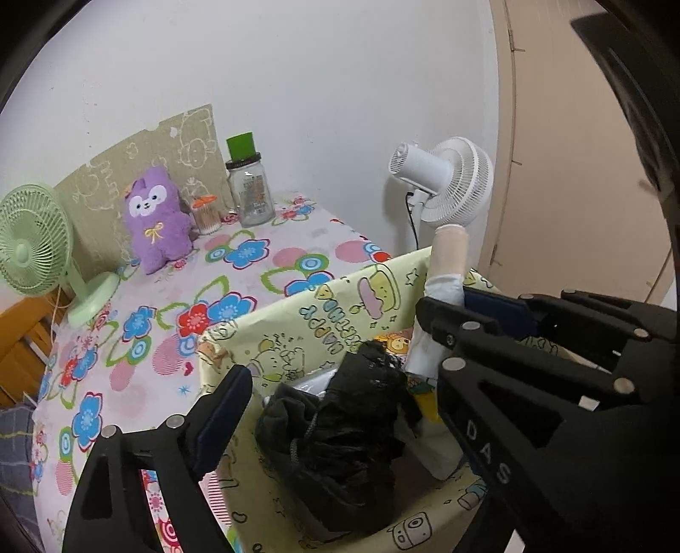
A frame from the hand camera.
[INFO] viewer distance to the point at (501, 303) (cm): 10.7
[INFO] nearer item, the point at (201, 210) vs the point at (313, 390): point at (313, 390)
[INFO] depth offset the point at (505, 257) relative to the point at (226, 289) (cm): 71.3
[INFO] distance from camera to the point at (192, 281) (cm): 37.5
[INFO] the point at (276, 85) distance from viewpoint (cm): 44.6
